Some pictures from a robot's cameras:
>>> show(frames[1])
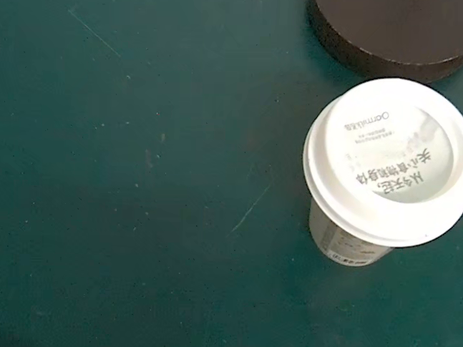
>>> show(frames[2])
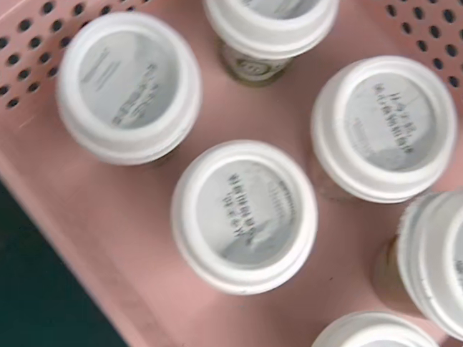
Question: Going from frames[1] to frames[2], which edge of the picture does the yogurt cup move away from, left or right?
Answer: right

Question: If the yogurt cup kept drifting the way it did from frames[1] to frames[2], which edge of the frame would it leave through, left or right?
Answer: left

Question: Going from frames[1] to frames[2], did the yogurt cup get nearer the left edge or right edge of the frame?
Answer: left edge

